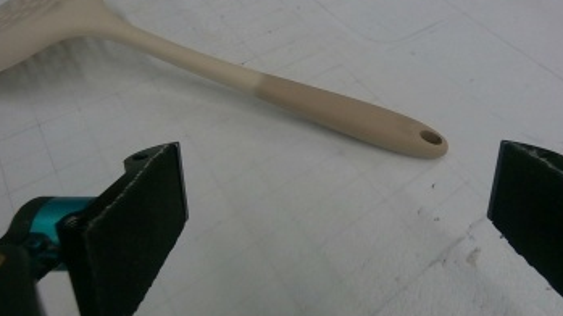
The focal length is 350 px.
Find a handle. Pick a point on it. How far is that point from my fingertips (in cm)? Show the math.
Where the fingertips would meet: at (327, 163), depth ≈ 11.2 cm
Handle: at (371, 123), depth ≈ 20.4 cm
Ahead = object depth - fingertip depth = 20.4 - 11.2 = 9.2 cm
Right of the fingertips ≈ 3.3 cm
Down from the fingertips ≈ -1.8 cm
Distance = sqrt(ahead^2 + right^2 + down^2) = sqrt(9.2^2 + 3.3^2 + (-1.8)^2) = 9.9 cm
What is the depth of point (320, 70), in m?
0.25
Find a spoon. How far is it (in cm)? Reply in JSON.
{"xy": [58, 10], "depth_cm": 19.9}
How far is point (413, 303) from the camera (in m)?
0.16
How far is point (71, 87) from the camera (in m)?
0.23
